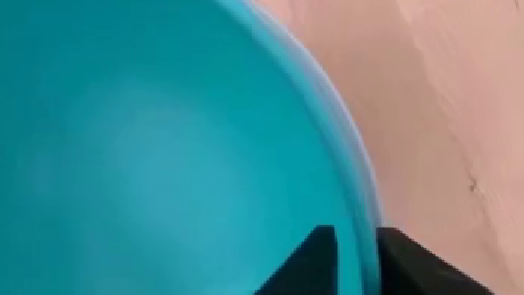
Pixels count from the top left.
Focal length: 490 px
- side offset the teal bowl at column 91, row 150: left 7.8 cm
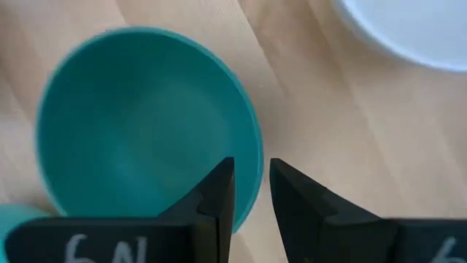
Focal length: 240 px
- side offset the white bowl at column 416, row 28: right 12.2 cm
